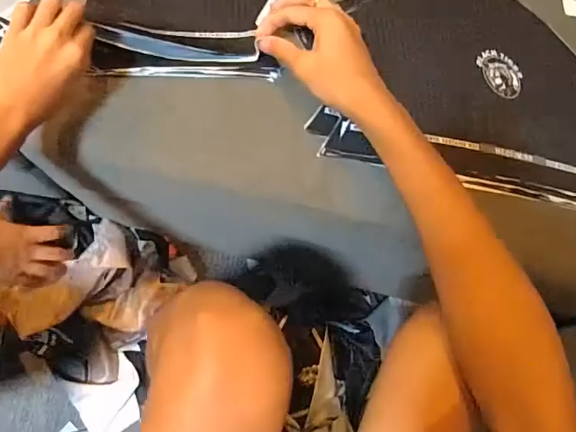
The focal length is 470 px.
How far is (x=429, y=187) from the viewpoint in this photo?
315 millimetres

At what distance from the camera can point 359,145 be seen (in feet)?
1.407

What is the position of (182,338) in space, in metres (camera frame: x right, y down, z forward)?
(-0.065, 0.078, 0.287)

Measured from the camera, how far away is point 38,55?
1.023ft

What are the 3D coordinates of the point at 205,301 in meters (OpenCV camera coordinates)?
(-0.053, 0.056, 0.301)

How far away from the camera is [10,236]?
559 mm

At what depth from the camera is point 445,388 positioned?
1.006 ft

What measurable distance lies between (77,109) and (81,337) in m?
0.434

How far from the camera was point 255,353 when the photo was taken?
290 millimetres

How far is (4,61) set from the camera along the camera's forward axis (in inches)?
12.05

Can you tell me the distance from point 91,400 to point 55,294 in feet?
0.625

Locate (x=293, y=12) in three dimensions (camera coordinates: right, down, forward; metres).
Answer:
(0.014, -0.171, 0.378)

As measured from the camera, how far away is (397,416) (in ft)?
1.020

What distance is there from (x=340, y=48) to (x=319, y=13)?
0.039 m

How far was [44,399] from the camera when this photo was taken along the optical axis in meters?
0.678
